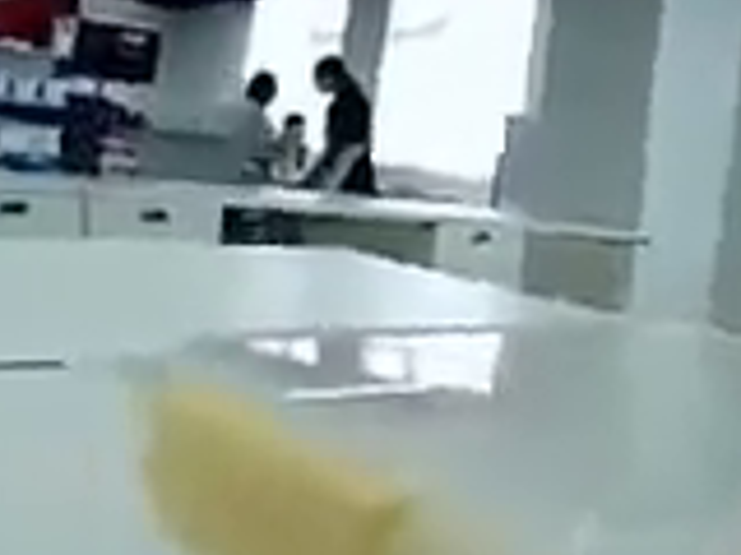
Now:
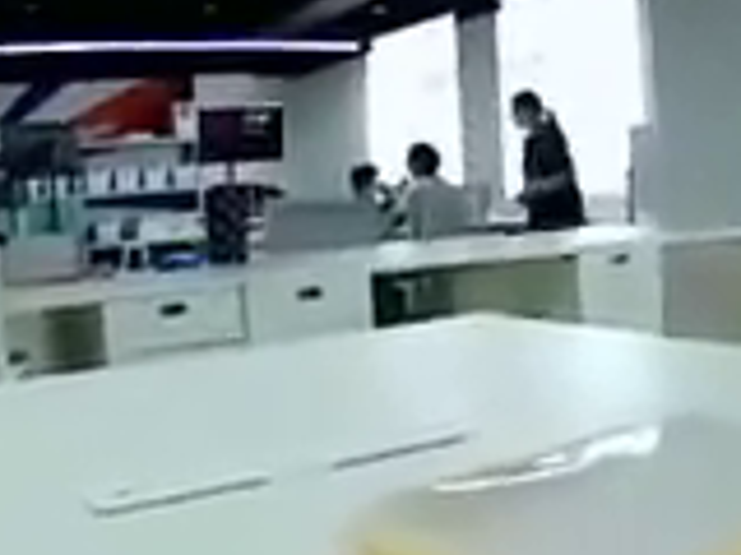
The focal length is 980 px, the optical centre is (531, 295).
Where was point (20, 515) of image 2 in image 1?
out of view
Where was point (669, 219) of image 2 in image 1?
[535, 209]
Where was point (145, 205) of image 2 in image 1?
[9, 115]
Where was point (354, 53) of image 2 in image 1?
out of view
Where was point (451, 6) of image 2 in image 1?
out of view
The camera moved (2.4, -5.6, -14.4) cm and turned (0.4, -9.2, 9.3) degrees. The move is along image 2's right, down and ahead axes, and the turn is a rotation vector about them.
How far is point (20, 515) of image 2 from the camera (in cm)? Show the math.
In image 1: out of view, so can't triangulate
Depth ≈ 57.1 cm
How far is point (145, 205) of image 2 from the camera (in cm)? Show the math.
In image 1: (9, 115)
Lens distortion: too large to triangulate
Depth ≈ 587.3 cm
